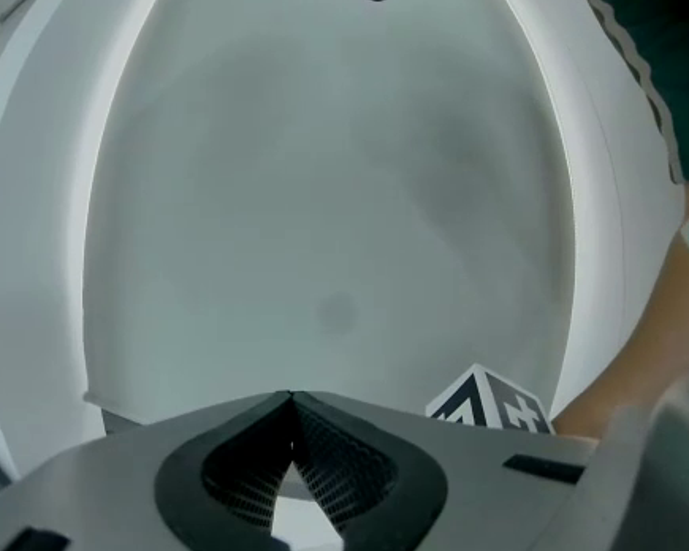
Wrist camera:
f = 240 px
### From the camera, how far is the spot at (393, 110)? Tell me briefly.
Around 285 mm.

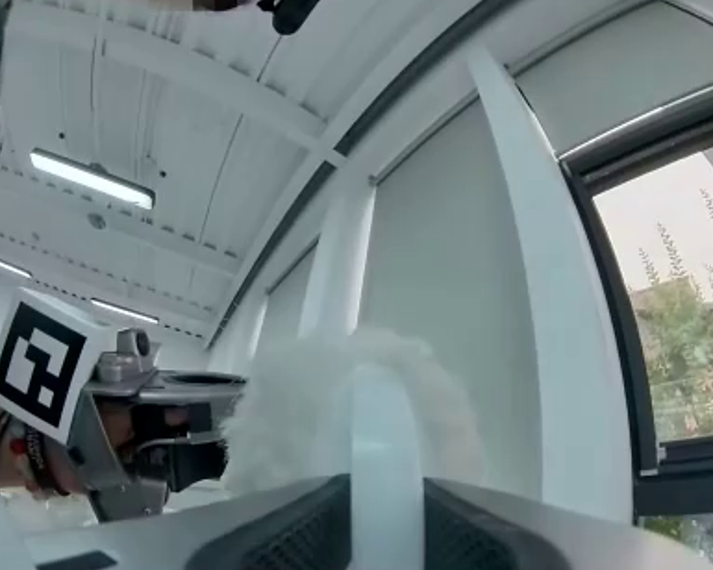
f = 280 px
### From the camera, how far is the spot at (387, 258)? Tell me briefly.
Around 1125 mm.

